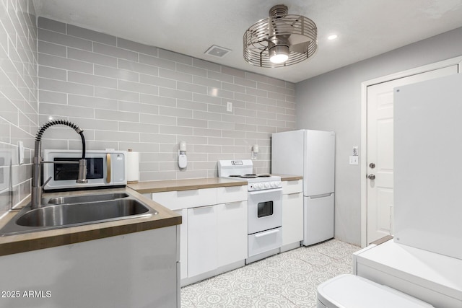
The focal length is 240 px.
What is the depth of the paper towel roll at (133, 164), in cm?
229.5
